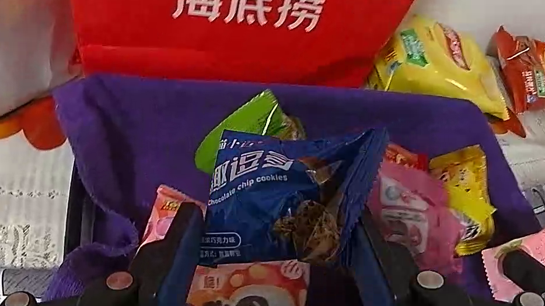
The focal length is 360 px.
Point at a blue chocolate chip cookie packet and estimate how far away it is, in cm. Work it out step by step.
Pixel: (280, 200)
Endpoints: (209, 198), (367, 196)
Apparent size = sqrt((367 - 209)^2 + (198 - 196)^2) = 158 px
Physical size ≈ 5.2 cm
Depth = focal length * physical size / apparent size = 360 * 5.2 / 158 = 11.8 cm
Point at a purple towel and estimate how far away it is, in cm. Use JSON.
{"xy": [135, 134], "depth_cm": 22.4}
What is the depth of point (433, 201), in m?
0.179
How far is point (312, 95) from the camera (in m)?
0.261
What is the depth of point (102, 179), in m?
0.187
